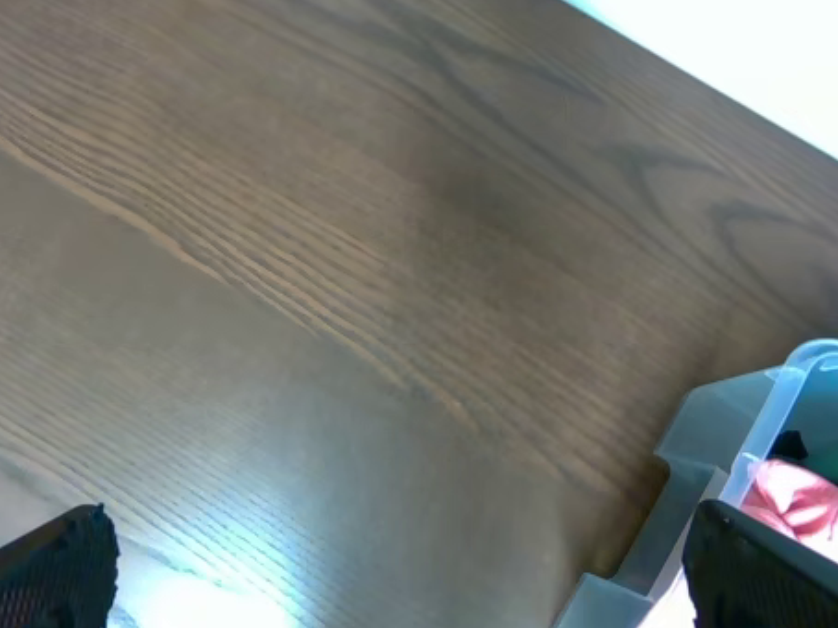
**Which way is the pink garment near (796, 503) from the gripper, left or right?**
right

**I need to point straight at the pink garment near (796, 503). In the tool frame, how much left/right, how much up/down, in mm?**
234 millimeters to the right, 168 millimeters down

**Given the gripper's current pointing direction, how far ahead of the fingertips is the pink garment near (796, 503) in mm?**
about 187 millimeters

